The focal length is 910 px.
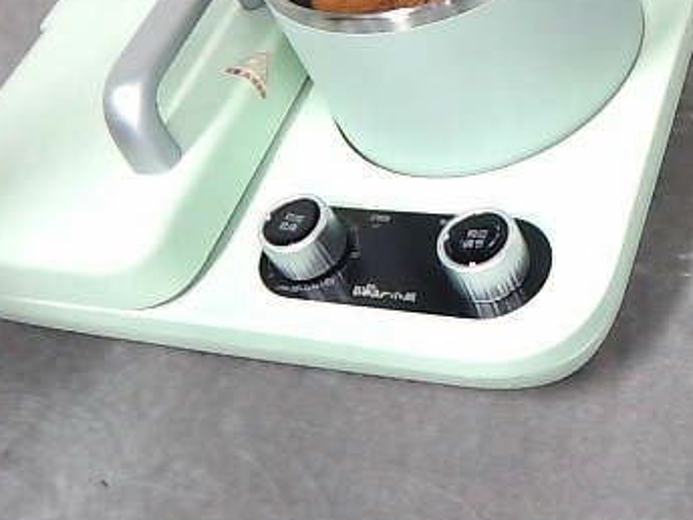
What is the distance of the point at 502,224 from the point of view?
1.144ft

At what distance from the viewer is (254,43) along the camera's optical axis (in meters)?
0.46

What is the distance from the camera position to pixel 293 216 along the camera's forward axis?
0.39 metres

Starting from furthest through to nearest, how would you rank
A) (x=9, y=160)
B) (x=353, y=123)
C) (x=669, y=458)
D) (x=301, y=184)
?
1. (x=9, y=160)
2. (x=301, y=184)
3. (x=353, y=123)
4. (x=669, y=458)

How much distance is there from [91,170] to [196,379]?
0.11 m

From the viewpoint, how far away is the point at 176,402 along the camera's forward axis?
45.8cm

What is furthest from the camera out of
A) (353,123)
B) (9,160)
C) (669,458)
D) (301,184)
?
(9,160)

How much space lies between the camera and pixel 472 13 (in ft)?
1.10

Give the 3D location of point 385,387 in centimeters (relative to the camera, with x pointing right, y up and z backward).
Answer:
(1.8, -5.8, -41.3)

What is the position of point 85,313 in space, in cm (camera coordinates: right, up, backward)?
(-11.9, -2.6, -44.3)

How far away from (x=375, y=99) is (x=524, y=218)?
0.255ft

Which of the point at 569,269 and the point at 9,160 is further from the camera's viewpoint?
the point at 9,160

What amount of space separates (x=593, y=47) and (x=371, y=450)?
0.19 metres

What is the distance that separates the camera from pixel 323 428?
41.3cm

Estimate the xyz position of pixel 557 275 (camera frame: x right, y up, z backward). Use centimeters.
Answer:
(8.1, -0.5, -34.6)

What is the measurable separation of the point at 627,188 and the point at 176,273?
0.20m

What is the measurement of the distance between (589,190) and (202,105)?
0.595 feet

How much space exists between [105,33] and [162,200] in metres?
0.15

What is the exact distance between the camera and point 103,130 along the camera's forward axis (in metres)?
0.46

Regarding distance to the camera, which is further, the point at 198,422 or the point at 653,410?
the point at 198,422

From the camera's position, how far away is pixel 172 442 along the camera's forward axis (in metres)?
0.44

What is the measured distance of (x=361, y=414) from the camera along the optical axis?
41.0 centimetres

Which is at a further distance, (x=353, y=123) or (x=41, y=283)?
(x=41, y=283)
